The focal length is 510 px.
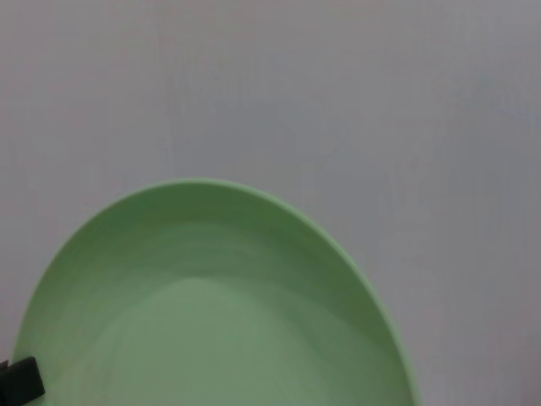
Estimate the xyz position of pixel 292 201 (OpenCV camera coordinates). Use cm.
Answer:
(1.4, -0.2, 43.5)

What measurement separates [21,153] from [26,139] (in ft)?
0.049

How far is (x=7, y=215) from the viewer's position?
0.506 meters

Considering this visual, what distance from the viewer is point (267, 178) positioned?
0.444m

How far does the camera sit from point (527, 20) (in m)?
0.344

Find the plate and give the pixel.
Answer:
(212, 313)

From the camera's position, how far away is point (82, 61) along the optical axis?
49.0cm

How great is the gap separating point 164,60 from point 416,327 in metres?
0.326

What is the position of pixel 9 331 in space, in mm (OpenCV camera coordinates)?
(-263, 125, 510)

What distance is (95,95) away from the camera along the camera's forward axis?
0.492m

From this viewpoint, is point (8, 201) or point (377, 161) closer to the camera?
point (377, 161)

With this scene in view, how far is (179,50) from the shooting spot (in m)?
0.477

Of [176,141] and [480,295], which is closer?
[480,295]

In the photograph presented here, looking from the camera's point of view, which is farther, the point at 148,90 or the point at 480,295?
the point at 148,90

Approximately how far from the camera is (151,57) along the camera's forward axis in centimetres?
48.9

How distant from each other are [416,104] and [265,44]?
13.9cm

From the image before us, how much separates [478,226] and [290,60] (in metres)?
0.198

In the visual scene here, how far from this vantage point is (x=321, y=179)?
16.59 inches
